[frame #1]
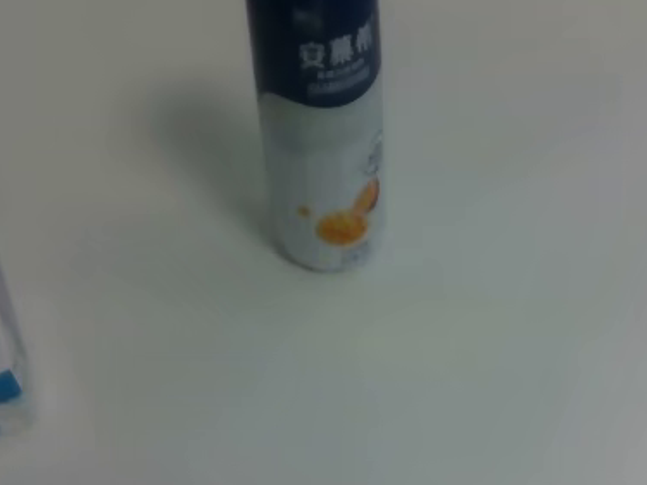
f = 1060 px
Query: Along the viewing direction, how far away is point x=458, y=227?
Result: 47.7 centimeters
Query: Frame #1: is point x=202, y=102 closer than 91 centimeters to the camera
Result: yes
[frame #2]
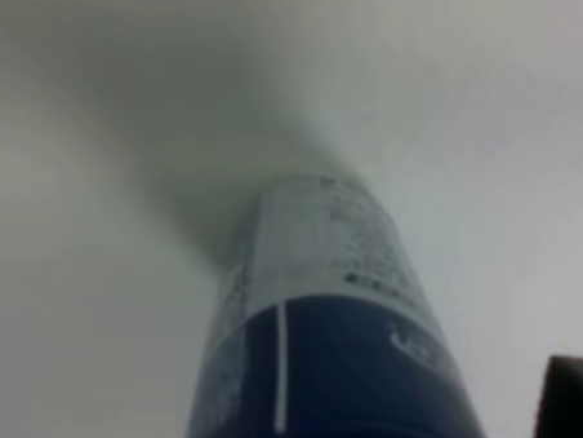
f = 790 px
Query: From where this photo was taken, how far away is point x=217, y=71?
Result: 23.0 centimeters
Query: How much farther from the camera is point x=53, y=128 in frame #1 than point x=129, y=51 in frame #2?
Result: 30.1 centimeters
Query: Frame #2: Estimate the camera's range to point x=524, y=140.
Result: 23.4 centimeters
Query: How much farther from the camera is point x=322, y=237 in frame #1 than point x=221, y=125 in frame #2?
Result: 20.9 centimeters
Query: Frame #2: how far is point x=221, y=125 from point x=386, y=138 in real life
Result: 4.9 centimeters
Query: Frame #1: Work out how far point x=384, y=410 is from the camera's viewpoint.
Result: 42.1 centimeters
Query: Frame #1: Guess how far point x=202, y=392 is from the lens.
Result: 43.1 centimeters
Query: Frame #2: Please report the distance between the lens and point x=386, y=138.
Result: 23.4 centimeters
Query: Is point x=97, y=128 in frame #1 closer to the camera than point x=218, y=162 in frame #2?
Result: no
